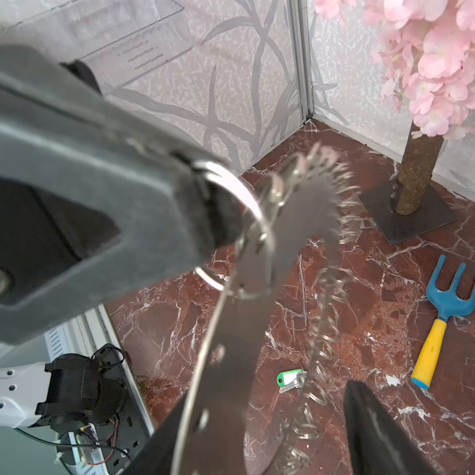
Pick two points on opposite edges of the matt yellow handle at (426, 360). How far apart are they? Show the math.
Physical size ~ 10.4 cm
Opposite edges: (418, 386), (440, 319)
Size in the image = sqrt((440 - 418)**2 + (386 - 319)**2) = 71 px
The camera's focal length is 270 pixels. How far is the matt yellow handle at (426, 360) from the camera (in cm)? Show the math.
Depth = focal length * physical size / size in the image = 270 * 10.4 / 71 = 39.5 cm
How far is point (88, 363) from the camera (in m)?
0.406
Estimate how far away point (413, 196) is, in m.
0.510
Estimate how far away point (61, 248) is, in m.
0.077
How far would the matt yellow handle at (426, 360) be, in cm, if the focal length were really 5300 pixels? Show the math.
Depth = focal length * physical size / size in the image = 5300 * 10.4 / 71 = 776.3 cm
